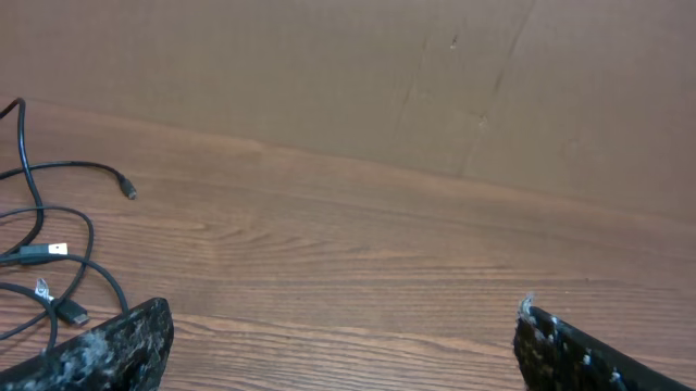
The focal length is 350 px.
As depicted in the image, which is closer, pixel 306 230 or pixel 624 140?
pixel 306 230

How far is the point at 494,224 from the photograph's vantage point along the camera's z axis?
1.771 feet

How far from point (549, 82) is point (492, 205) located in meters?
0.235

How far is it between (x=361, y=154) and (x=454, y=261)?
10.95 inches

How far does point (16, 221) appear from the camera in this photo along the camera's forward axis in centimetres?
32.6

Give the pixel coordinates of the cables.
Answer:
[44, 257]

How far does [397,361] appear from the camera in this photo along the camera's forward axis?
291 millimetres

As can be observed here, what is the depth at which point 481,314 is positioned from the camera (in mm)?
361

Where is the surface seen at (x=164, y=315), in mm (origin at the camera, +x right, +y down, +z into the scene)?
(-48, 31, 92)

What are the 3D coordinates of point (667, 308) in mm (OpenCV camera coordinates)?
(408, 145, 448)

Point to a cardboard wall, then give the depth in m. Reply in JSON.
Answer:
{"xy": [436, 75], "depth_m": 0.579}

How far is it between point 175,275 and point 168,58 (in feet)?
1.246

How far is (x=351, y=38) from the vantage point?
543mm

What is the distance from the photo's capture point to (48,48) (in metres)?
0.518

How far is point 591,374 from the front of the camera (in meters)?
0.067

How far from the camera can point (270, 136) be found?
60.8 centimetres

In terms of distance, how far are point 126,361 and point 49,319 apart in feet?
0.815

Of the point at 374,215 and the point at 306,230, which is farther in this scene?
the point at 374,215

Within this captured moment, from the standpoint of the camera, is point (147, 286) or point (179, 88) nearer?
point (147, 286)
